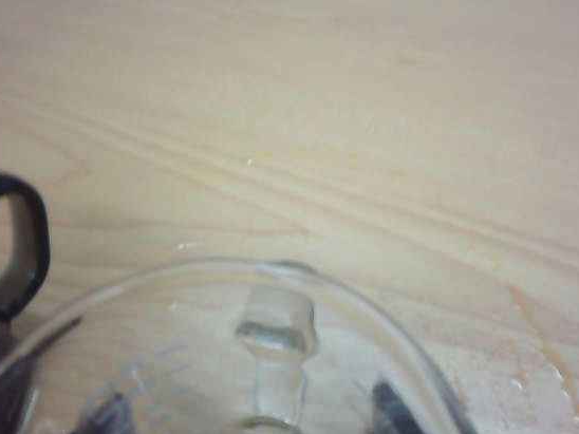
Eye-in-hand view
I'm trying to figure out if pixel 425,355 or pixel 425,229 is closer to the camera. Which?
pixel 425,355
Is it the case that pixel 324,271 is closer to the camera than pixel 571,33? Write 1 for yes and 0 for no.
1
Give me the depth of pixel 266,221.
6.4 in
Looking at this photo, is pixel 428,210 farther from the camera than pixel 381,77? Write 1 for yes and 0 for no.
0
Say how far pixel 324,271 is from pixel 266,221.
1.2 in
